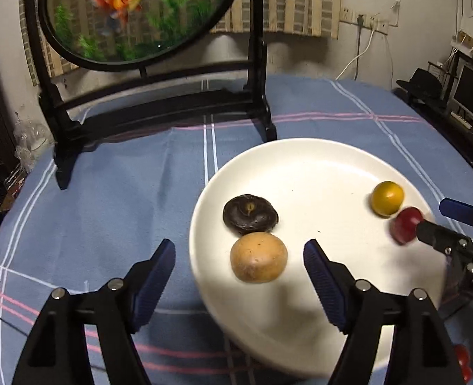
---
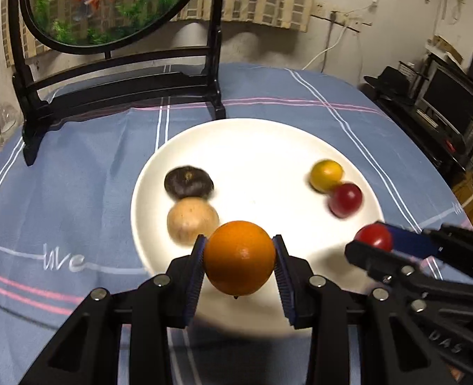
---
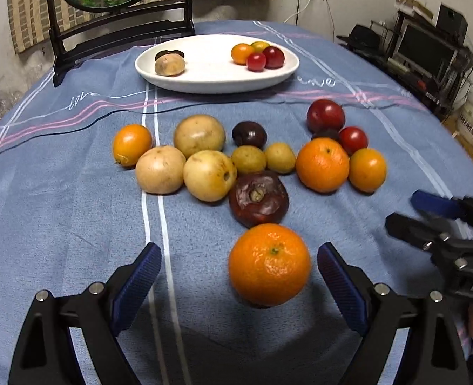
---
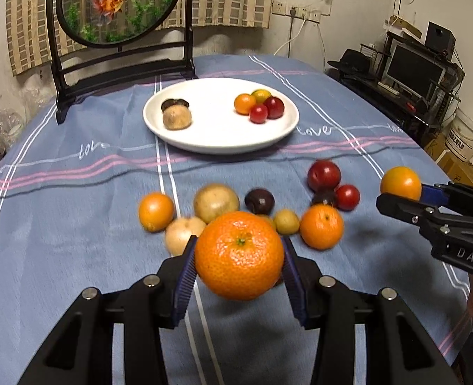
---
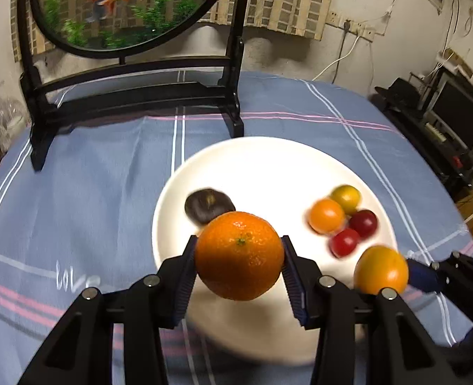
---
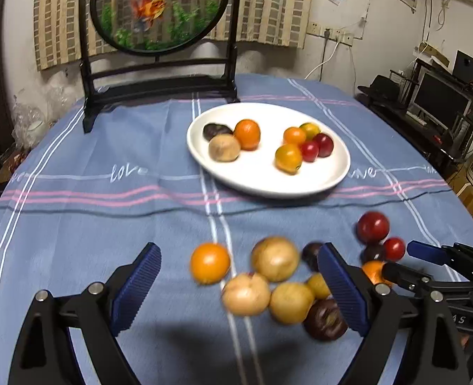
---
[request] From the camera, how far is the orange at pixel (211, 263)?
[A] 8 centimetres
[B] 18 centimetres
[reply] B
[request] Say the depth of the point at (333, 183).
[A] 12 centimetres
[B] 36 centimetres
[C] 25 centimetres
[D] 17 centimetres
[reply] C
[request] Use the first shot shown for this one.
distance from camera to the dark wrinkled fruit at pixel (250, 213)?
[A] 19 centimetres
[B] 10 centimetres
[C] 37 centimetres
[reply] A
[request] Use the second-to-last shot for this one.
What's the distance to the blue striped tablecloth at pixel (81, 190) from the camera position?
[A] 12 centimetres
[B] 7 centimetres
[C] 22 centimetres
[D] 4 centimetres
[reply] C
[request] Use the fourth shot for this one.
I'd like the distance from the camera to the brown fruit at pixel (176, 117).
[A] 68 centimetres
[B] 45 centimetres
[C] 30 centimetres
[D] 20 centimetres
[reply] C
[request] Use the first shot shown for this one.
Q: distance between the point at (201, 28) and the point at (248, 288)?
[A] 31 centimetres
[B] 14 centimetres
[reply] A
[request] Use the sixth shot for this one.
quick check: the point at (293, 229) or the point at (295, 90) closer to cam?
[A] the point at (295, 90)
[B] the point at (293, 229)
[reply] B
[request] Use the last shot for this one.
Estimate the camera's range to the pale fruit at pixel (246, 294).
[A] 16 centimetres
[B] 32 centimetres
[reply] A
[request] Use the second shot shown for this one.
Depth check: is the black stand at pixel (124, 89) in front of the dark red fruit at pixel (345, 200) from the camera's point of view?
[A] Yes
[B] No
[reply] B
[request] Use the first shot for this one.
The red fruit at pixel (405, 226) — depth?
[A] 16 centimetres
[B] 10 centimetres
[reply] A
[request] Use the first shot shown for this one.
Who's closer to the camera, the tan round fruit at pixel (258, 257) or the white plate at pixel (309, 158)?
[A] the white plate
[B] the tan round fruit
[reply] B
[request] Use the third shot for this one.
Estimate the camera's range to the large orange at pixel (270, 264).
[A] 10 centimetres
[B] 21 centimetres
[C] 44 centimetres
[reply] A
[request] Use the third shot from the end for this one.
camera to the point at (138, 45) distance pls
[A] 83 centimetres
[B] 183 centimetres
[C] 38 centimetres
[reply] A
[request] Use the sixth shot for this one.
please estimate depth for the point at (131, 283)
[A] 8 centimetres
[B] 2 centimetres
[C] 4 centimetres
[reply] A
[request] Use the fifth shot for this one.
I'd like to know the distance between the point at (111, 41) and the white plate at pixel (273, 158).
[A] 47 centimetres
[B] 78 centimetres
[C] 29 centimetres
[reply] C
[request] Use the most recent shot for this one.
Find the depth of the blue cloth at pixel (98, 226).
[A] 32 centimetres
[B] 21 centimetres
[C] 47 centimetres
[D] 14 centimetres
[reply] B
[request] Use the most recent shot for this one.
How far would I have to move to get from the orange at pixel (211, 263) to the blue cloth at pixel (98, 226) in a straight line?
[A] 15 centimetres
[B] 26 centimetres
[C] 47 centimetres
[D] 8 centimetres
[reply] A
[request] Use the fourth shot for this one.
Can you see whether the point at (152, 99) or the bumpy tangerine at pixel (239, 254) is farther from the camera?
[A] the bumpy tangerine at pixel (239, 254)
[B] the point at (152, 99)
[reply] B
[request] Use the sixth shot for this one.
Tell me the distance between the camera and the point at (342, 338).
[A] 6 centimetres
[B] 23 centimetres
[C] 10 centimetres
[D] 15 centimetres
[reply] D
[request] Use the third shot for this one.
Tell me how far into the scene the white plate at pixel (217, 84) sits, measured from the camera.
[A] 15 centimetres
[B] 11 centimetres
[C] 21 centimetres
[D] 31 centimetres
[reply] C
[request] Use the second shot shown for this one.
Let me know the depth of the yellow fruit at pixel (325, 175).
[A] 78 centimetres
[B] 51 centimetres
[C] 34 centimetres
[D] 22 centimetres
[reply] D
